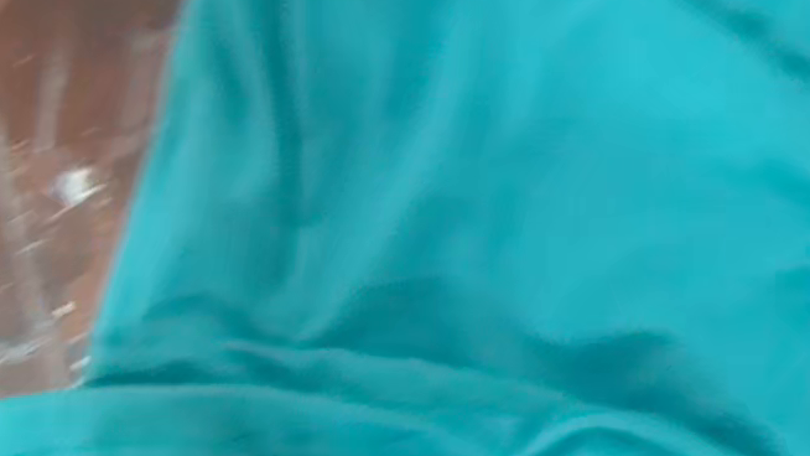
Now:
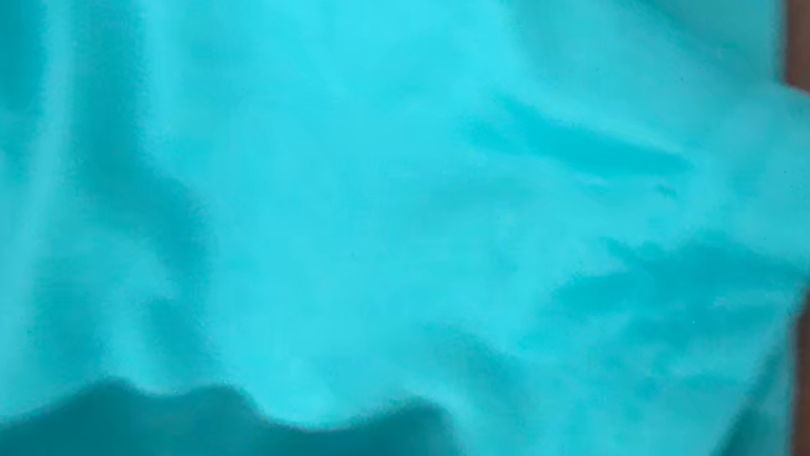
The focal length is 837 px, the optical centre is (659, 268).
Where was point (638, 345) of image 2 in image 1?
[808, 321]
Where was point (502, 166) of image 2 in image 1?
[739, 201]
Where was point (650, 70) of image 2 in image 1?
out of view
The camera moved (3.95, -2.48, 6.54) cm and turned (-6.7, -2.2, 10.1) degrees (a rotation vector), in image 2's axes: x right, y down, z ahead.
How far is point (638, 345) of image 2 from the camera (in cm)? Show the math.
In image 1: (808, 321)
Lens distortion: small
With the camera's turn undone = (808, 321) rotated by (6.7, 2.2, -10.1) degrees = (840, 193)
Shift in x = 840 - 638 = 202 px
Pixels from centre = 840 - 659 = 181 px
Depth = (focal length × move right - pixels from centre × move ahead) / shift = (837 × 3.95 - 181 × 6.54) / 202 = (3306.15 - 1183.74) / 202 = 2122.41 / 202 = 10.5 cm
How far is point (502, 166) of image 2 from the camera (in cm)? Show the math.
In image 1: (739, 201)
Lens distortion: small
With the camera's turn undone = (739, 201) rotated by (6.7, 2.2, -10.1) degrees = (751, 85)
Shift in x = 751 - 502 = 249 px
Pixels from centre = 751 - 659 = 92 px
Depth = (focal length × move right - pixels from centre × move ahead) / shift = (837 × 3.95 - 92 × 6.54) / 249 = (3306.15 - 601.68) / 249 = 2704.47 / 249 = 10.9 cm
